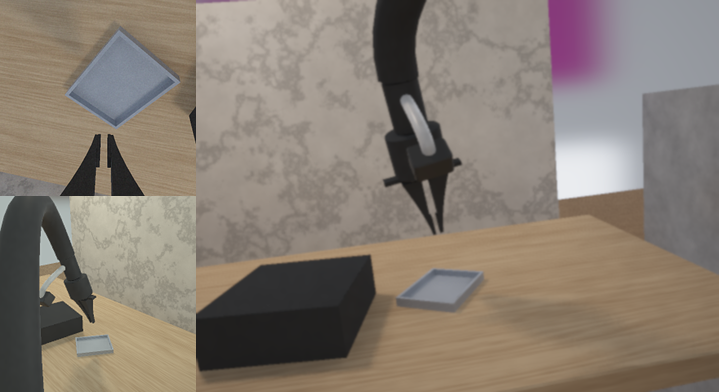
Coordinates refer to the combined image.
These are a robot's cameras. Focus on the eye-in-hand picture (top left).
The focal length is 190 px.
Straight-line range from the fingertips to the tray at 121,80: 87 millimetres.
